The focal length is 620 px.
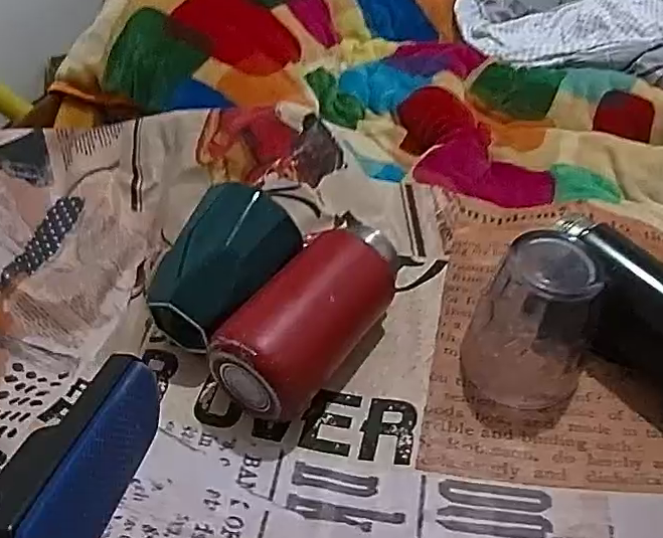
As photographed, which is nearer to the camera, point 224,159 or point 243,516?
point 243,516

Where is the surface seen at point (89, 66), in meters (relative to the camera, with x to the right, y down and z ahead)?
(-0.344, -0.267, 0.782)

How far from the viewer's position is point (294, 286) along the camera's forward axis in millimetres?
331

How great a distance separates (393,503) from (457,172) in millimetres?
427

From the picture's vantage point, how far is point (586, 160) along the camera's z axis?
0.698 metres

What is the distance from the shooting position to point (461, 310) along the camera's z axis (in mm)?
392

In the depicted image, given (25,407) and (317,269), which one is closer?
(317,269)

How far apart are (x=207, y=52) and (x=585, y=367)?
557 millimetres

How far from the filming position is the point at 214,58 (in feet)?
2.271

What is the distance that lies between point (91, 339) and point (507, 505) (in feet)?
1.205

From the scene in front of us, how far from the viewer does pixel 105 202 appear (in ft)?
2.071

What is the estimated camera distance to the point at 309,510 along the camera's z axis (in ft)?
0.959

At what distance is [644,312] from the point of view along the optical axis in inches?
12.45

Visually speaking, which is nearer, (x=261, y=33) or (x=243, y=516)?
(x=243, y=516)

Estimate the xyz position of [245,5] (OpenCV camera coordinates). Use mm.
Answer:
(-120, -341, 757)

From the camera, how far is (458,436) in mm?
322

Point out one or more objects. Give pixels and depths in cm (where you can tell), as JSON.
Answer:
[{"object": "newsprint cloth", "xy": [235, 534], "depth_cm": 28.0}, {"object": "clear cup", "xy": [532, 323]}, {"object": "red bottle", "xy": [306, 318], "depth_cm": 32.1}, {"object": "green cup", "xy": [225, 262], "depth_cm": 34.0}]

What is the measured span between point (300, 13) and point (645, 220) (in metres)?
0.542
